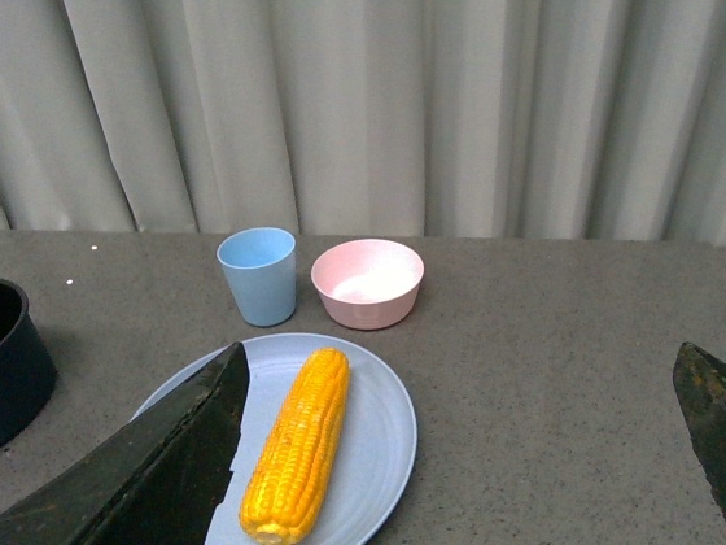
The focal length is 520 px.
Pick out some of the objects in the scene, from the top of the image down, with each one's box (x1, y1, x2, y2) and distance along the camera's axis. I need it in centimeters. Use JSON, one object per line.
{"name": "blue cup", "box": [217, 227, 296, 327], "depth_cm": 55.7}
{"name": "pink bowl", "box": [311, 239, 424, 330], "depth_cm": 59.8}
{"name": "light blue plate", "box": [135, 333, 417, 545], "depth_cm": 39.7}
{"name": "yellow corn cob", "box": [240, 348, 350, 545], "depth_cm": 32.4}

